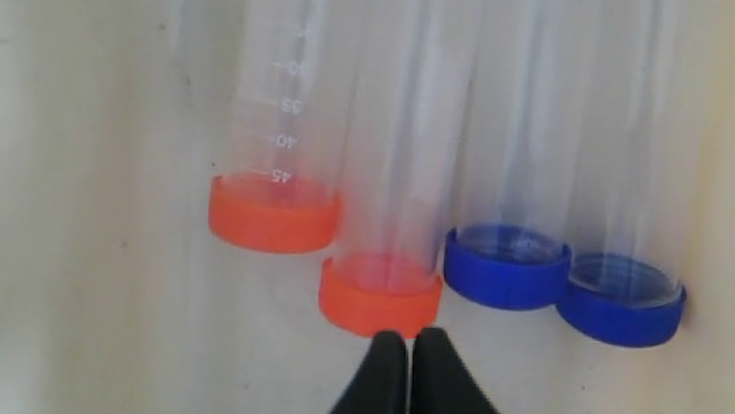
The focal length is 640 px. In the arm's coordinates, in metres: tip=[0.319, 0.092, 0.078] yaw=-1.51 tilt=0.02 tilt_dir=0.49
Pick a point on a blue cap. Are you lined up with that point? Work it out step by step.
Blue cap: at (507, 267)
Going straight down, the gripper lands at: (411, 238)
Gap right in the image ≈ 0.024 m
Gap up in the image ≈ 0.003 m
Image right, in the arm's axes = (cos(yaw), sin(yaw)) = (cos(-1.51), sin(-1.51)) = (0.061, -0.998)
Image up, in the arm's axes = (-sin(yaw), cos(yaw)) = (0.998, 0.061)
Move = gap right · image right + gap up · image up = 0.024 · (0.061, -0.998) + 0.003 · (0.998, 0.061) = (0.004, -0.024) m
Target = tip + move = (0.319, 0.092) + (0.004, -0.024) = (0.323, 0.068) m
Distance to move = √(0.004² + (-0.024)²) = 0.024 m
Lined up (within 0.02 m)? 0.024 ≥ 0.02, so no
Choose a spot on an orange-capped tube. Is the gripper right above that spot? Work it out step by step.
Orange-capped tube: at (380, 283)
Going straight down, the gripper lands at: (411, 238)
Gap right in the image ≈ -0.008 m
Gap up in the image ≈ -0.006 m
Image right, in the arm's axes = (cos(yaw), sin(yaw)) = (cos(-1.51), sin(-1.51)) = (0.061, -0.998)
Image up, in the arm's axes = (-sin(yaw), cos(yaw)) = (0.998, 0.061)
Move = gap right · image right + gap up · image up = -0.008 · (0.061, -0.998) + (-0.006) · (0.998, 0.061) = (-0.006, 0.008) m
Target = tip + move = (0.319, 0.092) + (-0.006, 0.008) = (0.313, 0.100) m
Distance to move = √((-0.006)² + 0.008²) = 0.010 m
Lined up (within 0.02 m)? 0.010 < 0.02, so yes
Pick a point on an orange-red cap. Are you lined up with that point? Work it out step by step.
Orange-red cap: at (258, 214)
Going straight down, the gripper lands at: (411, 238)
Gap right in the image ≈ -0.038 m
Gap up in the image ≈ 0.014 m
Image right, in the arm's axes = (cos(yaw), sin(yaw)) = (cos(-1.51), sin(-1.51)) = (0.061, -0.998)
Image up, in the arm's axes = (-sin(yaw), cos(yaw)) = (0.998, 0.061)
Move = gap right · image right + gap up · image up = -0.038 · (0.061, -0.998) + 0.014 · (0.998, 0.061) = (0.012, 0.039) m
Target = tip + move = (0.319, 0.092) + (0.012, 0.039) = (0.331, 0.131) m
Distance to move = √(0.012² + 0.039²) = 0.041 m
Lined up (within 0.02 m)? 0.041 ≥ 0.02, so no
